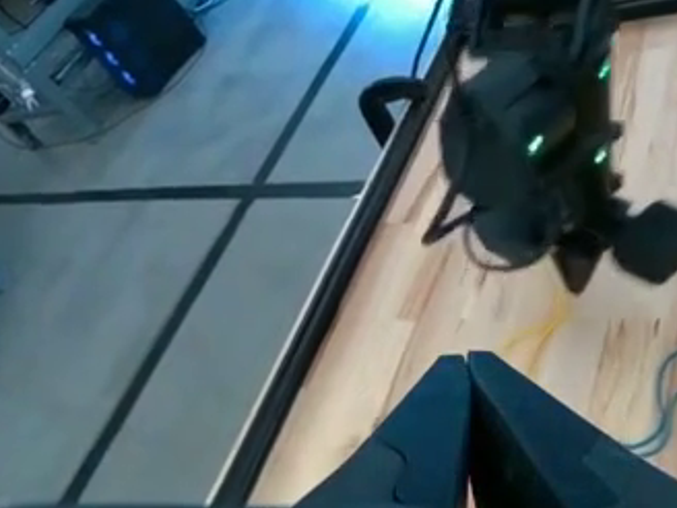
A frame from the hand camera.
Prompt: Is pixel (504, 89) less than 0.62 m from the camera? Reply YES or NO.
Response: YES

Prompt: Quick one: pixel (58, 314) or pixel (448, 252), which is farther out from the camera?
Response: pixel (58, 314)

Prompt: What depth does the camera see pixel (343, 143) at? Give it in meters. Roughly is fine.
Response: 2.4 m

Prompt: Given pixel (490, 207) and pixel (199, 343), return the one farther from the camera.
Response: pixel (199, 343)

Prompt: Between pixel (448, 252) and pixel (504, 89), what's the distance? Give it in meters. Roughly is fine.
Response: 0.3 m

